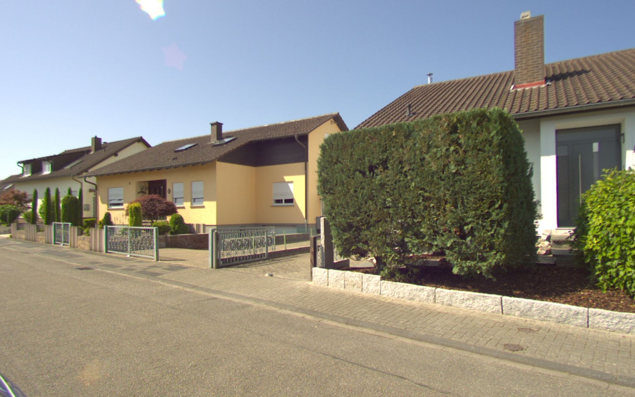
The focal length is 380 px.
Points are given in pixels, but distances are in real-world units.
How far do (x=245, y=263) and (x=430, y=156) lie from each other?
6716 mm

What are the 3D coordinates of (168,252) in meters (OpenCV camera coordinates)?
(-6.04, 2.11, 15.12)

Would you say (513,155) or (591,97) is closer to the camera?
(513,155)

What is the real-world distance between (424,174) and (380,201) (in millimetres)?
938

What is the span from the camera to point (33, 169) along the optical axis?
38.6 m

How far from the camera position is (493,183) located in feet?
18.1

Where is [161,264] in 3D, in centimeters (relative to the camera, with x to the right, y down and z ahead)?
(-476, 195, 1142)

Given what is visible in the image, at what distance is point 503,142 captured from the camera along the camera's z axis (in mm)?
5569

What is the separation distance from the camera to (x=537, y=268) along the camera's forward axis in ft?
21.6

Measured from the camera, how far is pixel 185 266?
10578mm

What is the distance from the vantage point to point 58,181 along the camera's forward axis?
3520 centimetres

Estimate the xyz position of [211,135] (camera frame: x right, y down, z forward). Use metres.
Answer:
(-6.77, -3.87, 24.06)

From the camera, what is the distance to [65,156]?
1461 inches

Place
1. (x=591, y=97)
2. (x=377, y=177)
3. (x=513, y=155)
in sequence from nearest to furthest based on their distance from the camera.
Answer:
1. (x=513, y=155)
2. (x=377, y=177)
3. (x=591, y=97)

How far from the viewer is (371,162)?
691 cm

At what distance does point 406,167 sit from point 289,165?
1476 cm

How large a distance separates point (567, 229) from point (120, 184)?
23.6m

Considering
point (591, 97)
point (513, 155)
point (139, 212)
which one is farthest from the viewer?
point (139, 212)

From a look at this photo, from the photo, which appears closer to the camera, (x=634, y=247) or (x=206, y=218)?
(x=634, y=247)

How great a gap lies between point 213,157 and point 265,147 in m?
3.50

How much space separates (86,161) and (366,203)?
37.2 meters

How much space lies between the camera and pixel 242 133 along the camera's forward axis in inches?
973

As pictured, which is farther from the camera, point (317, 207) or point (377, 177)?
point (317, 207)
